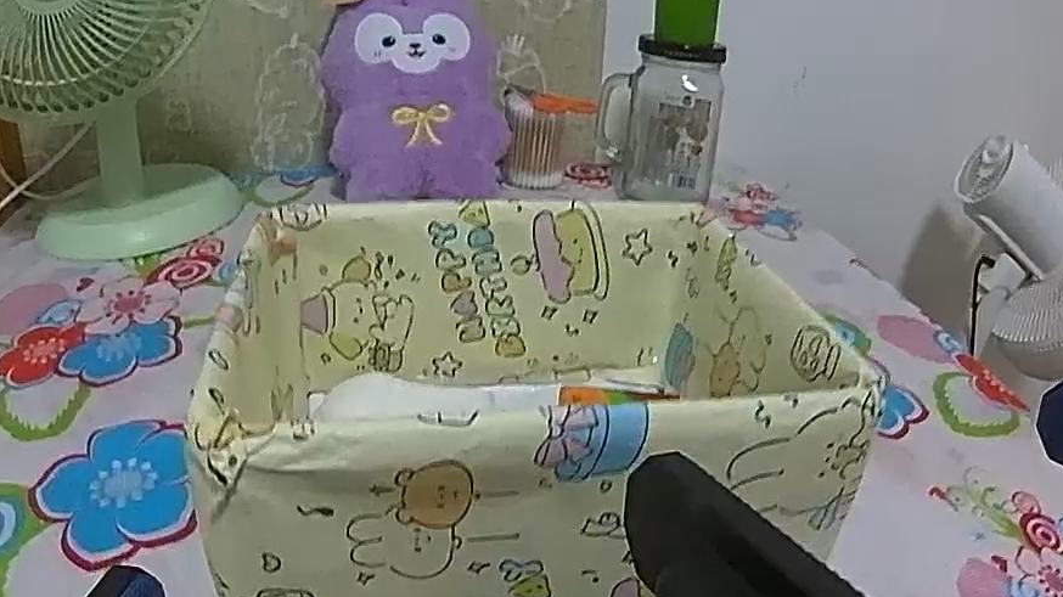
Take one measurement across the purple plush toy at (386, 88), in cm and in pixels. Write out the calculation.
Actual span ~ 13.2 cm
Edges: (328, 95), (494, 77)
Apparent span = sqrt((494 - 328)**2 + (95 - 77)**2) = 167 px
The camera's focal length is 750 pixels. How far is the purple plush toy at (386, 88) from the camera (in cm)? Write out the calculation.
Distance from the camera = focal length * actual span / apparent span = 750 * 13.2 / 167 = 59.3 cm
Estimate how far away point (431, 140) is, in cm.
54.0
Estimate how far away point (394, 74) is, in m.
0.537
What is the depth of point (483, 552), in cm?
20.0
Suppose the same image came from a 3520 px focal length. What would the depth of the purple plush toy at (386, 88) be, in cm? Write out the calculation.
Distance from the camera = focal length * actual span / apparent span = 3520 * 13.2 / 167 = 278.2 cm
